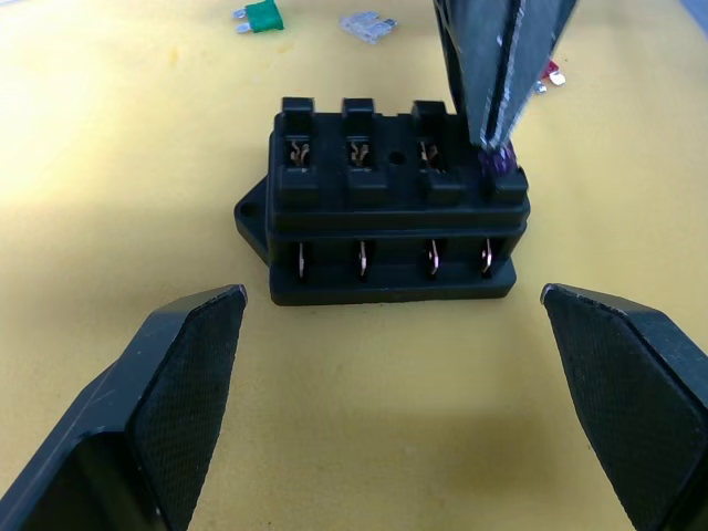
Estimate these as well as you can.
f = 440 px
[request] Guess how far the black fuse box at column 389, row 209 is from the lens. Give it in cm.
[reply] In this image, the depth of the black fuse box at column 389, row 209 is roughly 10.1 cm.
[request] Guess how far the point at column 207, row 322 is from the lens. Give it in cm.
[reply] In this image, the depth of the point at column 207, row 322 is roughly 8.0 cm.
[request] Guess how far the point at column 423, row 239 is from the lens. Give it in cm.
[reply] In this image, the depth of the point at column 423, row 239 is roughly 10.6 cm.
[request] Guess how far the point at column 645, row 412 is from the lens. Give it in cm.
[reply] In this image, the depth of the point at column 645, row 412 is roughly 6.7 cm.
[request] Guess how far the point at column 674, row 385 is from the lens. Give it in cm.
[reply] In this image, the depth of the point at column 674, row 385 is roughly 6.1 cm.
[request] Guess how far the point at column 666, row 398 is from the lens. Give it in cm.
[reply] In this image, the depth of the point at column 666, row 398 is roughly 6.2 cm.
